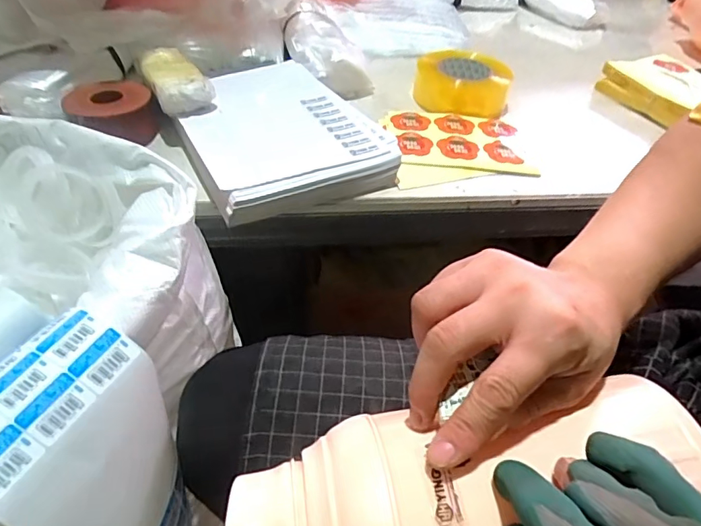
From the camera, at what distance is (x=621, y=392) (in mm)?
282

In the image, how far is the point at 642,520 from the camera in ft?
0.608

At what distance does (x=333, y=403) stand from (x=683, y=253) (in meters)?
0.259

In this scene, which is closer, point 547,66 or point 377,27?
point 377,27

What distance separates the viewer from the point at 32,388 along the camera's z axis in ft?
0.919

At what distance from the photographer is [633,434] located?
10.06 inches

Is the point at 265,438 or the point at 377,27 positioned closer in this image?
the point at 265,438

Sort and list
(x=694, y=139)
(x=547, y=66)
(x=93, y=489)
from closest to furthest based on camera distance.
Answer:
(x=93, y=489)
(x=694, y=139)
(x=547, y=66)

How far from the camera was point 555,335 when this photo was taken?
234 mm

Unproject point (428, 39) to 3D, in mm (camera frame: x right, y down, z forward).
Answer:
(142, -407, 884)

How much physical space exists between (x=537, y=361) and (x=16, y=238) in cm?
40.7

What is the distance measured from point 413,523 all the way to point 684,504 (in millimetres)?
119

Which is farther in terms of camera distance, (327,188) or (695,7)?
(695,7)

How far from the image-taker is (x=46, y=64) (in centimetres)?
69.3

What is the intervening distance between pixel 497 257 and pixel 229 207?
0.963 ft

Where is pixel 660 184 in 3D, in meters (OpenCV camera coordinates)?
(0.220, -0.056, 0.346)

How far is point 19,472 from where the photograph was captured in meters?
0.261

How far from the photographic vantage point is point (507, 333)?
0.246m

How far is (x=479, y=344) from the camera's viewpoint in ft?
0.799

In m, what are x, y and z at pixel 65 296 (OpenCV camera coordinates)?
(-0.216, 0.026, 0.369)

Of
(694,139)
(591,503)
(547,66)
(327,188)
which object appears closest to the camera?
(591,503)

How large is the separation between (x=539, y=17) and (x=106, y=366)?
1.090 meters

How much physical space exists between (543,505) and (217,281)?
35.6cm
